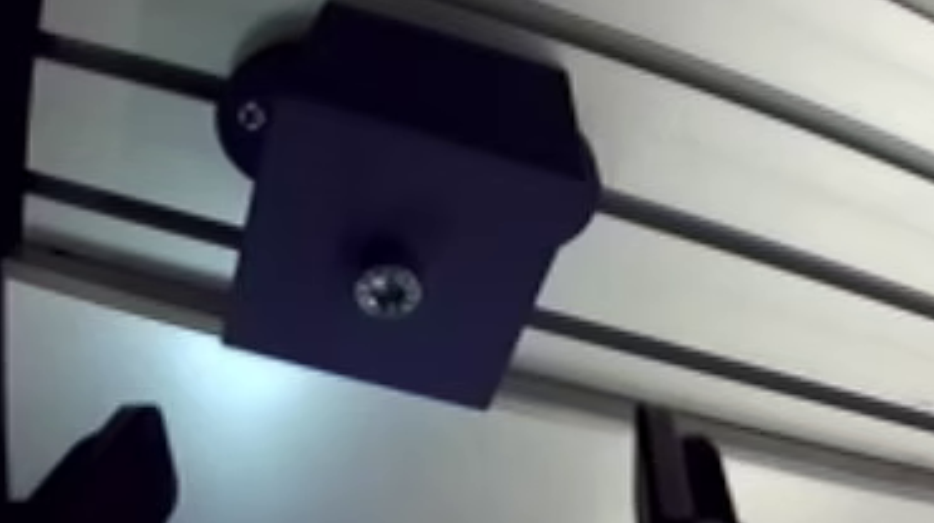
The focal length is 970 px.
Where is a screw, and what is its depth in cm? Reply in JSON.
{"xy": [388, 287], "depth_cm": 22.7}
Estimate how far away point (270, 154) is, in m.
0.212
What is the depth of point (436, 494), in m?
0.366
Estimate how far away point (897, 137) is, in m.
0.298
